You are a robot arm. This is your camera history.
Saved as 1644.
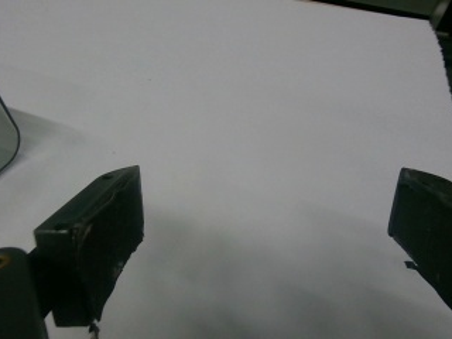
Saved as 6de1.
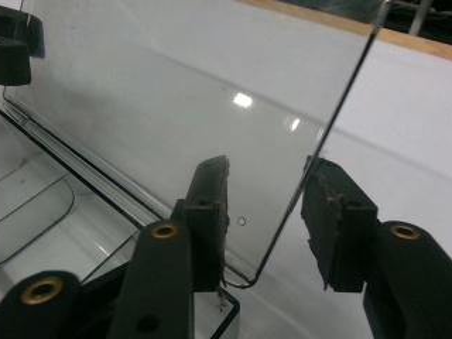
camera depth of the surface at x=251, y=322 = 13.9 cm
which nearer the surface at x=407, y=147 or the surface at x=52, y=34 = The surface at x=52, y=34
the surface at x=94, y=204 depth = 18.4 cm
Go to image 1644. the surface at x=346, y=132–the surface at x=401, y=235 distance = 11.2 cm
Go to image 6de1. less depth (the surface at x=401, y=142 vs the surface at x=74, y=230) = The surface at x=74, y=230
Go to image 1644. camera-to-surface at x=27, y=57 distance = 23.6 cm
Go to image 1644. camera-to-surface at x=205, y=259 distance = 13.0 cm
